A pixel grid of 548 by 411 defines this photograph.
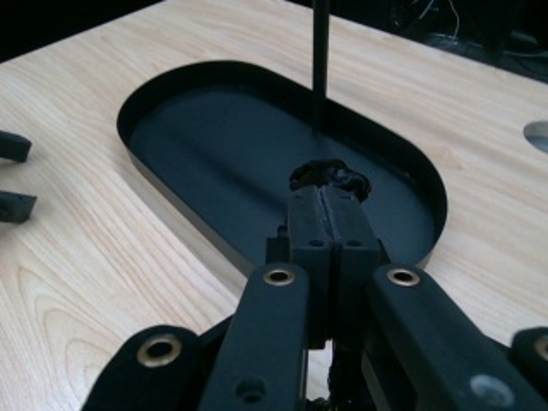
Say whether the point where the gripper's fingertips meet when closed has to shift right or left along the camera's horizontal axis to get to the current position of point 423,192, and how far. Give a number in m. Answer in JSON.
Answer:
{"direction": "right", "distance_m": 0.099}

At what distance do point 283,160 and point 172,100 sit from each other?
150mm

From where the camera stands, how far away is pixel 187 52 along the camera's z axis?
458mm

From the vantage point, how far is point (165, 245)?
0.27 m

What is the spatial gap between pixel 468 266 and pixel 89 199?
0.936 feet

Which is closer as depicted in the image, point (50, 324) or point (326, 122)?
point (50, 324)

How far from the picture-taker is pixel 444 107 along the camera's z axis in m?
0.35

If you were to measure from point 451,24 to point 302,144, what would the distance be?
1.75 meters

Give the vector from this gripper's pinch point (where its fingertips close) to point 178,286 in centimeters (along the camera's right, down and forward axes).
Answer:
(-7.5, 4.6, 13.2)

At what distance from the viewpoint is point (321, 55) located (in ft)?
0.90

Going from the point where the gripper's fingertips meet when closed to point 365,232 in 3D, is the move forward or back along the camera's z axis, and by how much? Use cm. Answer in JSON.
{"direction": "back", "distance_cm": 2.6}

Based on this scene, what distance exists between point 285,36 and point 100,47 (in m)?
0.24

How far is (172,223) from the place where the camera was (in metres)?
0.28

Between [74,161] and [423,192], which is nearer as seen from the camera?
[423,192]

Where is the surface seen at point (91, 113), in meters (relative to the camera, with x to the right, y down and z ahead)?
(-0.185, -0.093, 0.383)

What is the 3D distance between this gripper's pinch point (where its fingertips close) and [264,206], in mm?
172

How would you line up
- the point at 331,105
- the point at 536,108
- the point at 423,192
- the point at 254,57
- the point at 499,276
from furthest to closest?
the point at 254,57 > the point at 536,108 > the point at 331,105 > the point at 423,192 > the point at 499,276

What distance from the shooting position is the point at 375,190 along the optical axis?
285 millimetres

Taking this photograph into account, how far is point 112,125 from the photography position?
0.37m

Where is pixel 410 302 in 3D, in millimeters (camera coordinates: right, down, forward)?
(24, 17, 64)

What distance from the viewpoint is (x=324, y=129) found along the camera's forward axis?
33.3cm

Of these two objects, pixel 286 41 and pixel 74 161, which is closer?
pixel 74 161

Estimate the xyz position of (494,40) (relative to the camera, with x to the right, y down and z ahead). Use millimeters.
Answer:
(826, -621, 1355)

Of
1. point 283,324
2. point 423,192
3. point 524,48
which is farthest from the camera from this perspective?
point 524,48

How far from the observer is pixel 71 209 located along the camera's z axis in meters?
0.30

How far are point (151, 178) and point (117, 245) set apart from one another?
0.185 feet

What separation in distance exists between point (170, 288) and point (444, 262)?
0.18 meters
